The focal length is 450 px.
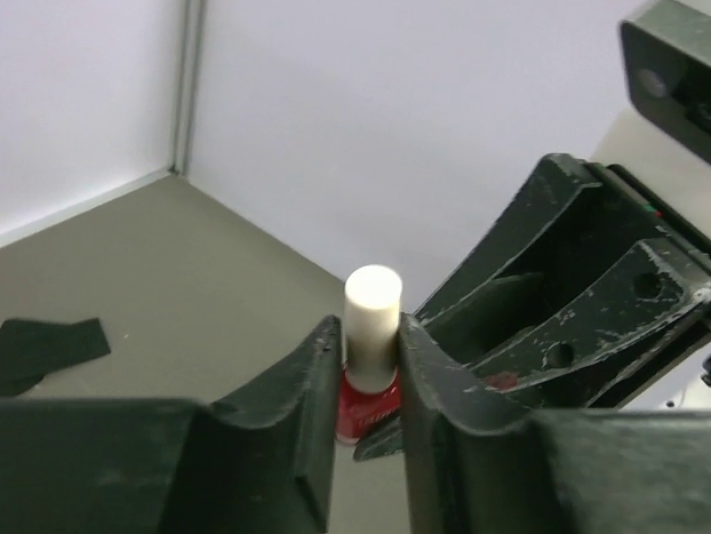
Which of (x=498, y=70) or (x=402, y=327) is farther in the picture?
(x=498, y=70)

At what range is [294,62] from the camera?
0.690 metres

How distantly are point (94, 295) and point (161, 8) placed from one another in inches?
17.58

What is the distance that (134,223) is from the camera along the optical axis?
742 mm

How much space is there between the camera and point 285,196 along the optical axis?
0.819 metres

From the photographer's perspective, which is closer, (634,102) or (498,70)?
(634,102)

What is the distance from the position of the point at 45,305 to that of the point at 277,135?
428 mm

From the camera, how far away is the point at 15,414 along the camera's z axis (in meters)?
0.035

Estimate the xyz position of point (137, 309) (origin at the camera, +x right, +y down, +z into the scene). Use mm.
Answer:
(-305, 59, 628)

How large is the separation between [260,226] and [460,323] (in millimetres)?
717

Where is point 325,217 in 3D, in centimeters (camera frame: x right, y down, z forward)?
(-5.4, -8.8, 80.0)

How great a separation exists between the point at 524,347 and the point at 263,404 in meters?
0.096

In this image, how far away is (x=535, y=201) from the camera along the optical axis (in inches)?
5.94

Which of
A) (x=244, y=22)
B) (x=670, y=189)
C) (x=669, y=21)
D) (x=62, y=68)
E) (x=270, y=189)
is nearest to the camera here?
(x=669, y=21)

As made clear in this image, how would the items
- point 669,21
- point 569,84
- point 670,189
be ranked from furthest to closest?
point 569,84 > point 670,189 > point 669,21

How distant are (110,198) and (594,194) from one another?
80.2cm

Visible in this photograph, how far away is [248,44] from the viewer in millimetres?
711

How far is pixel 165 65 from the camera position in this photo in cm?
75.2

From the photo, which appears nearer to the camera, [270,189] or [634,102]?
[634,102]

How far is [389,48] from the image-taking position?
618mm

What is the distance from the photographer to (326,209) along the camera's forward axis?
790mm

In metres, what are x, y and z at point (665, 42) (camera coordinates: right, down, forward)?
(0.076, -0.055, 0.107)

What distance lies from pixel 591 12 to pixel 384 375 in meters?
0.550
